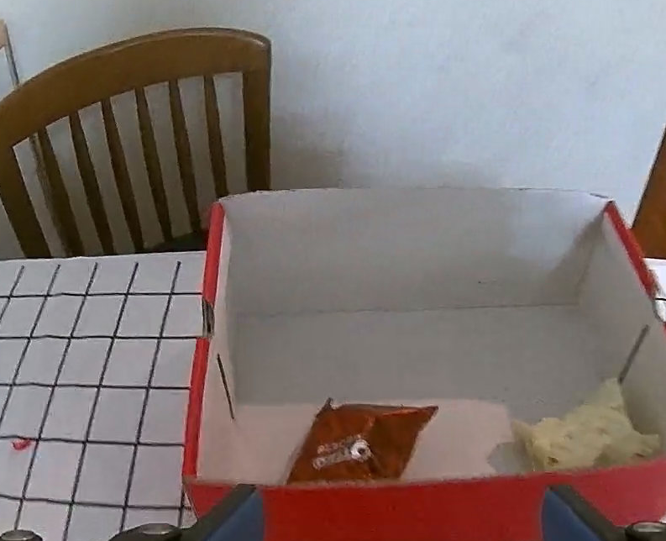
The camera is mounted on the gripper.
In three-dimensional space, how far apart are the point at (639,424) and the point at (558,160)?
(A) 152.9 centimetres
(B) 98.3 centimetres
B
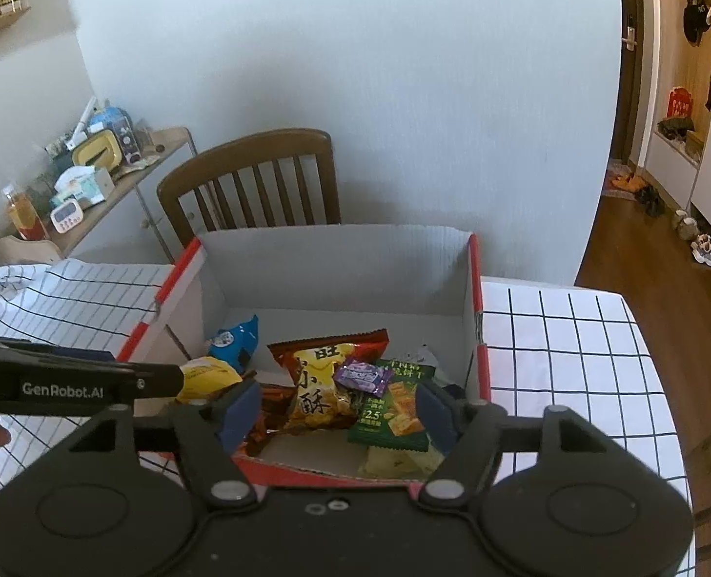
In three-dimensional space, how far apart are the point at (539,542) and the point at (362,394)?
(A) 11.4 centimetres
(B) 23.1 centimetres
B
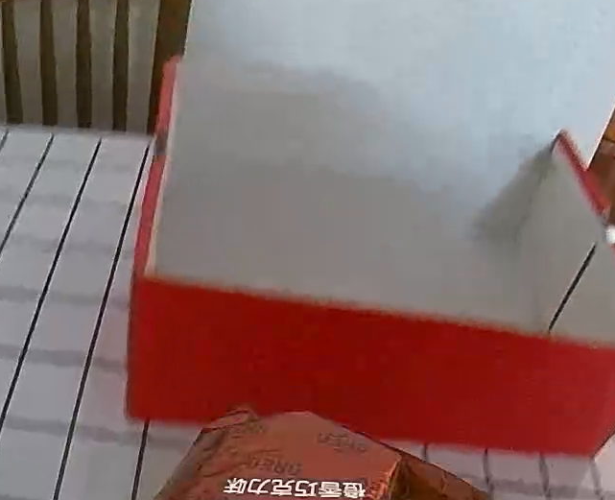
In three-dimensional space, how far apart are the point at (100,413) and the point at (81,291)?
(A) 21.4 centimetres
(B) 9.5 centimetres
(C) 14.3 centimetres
B
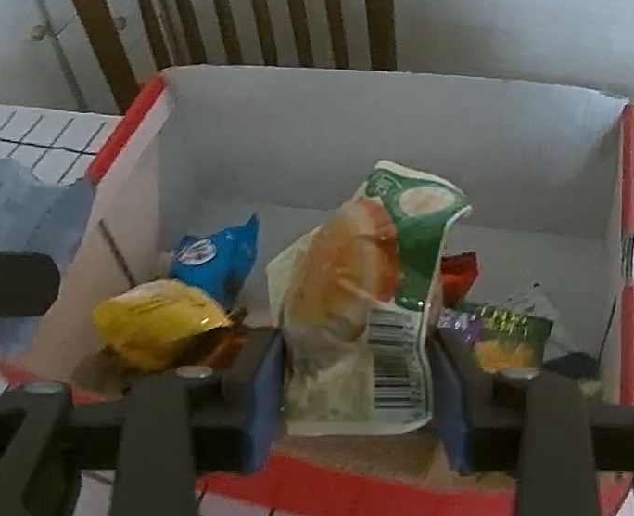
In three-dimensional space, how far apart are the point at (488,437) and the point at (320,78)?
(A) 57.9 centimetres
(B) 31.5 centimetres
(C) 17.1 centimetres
B
